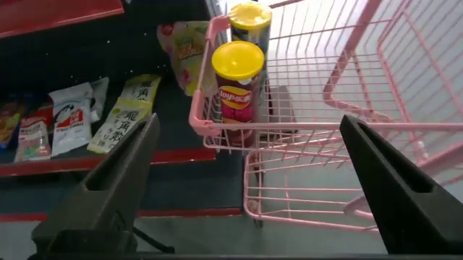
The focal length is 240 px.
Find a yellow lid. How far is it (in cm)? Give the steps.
Position in the image: (239, 56)
Edge pixels: (212, 60), (263, 60)
Size in pixels = 263 - 212 = 51 px
Physical size: about 6.8 cm
Distance from the camera = focal length * physical size / size in pixels = 240 * 6.8 / 51 = 32.0 cm
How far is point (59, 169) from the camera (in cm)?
73.0
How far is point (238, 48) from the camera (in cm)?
32.0
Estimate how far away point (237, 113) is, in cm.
36.7
